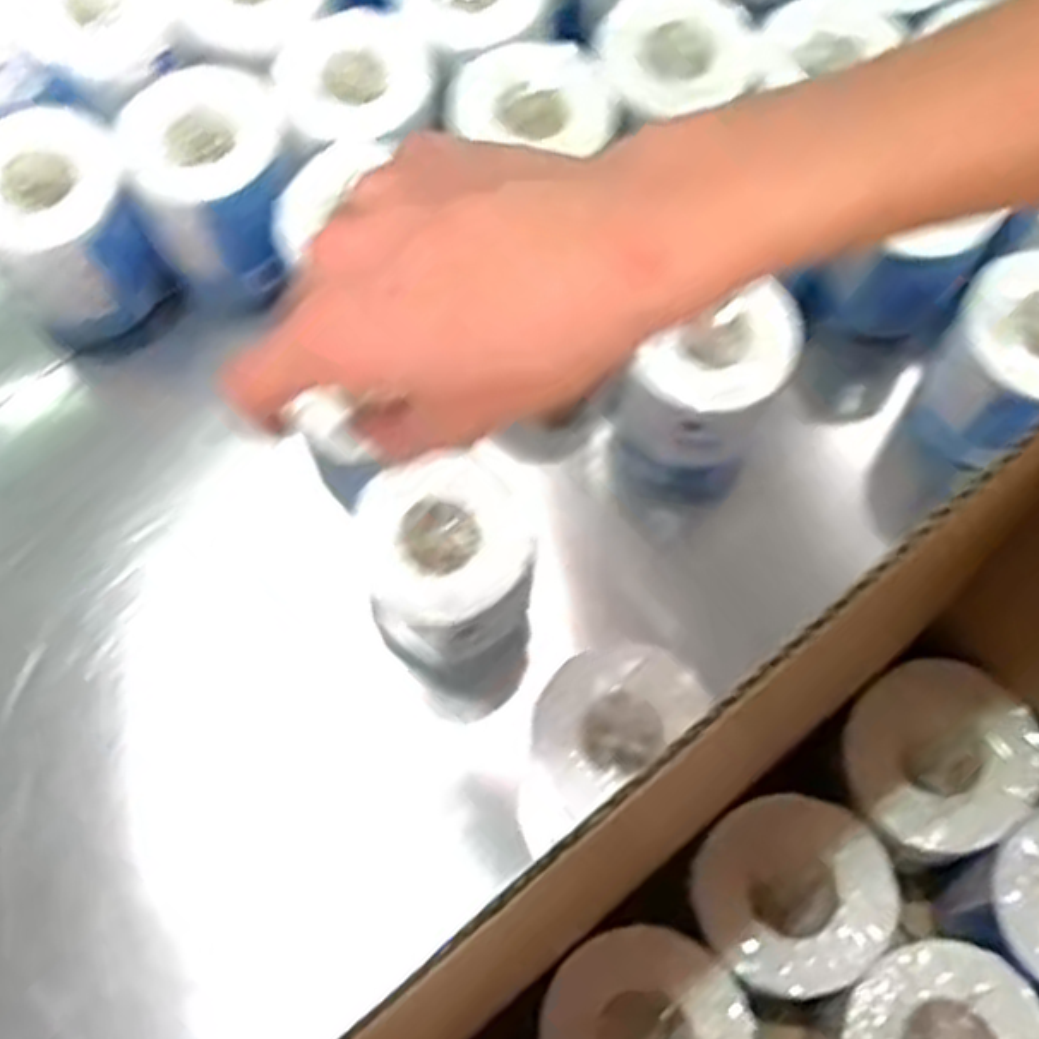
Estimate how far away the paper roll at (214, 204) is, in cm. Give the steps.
Edges: (184, 68), (245, 313)
Physical size ≈ 16.1 cm
Size in pixels = √((245 − 184)² + (313 − 68)²) = 252 px
Focal length ≈ 1210 px
Depth = focal length × physical size / size in pixels = 1210 × 16.1 / 252 = 77.3 cm
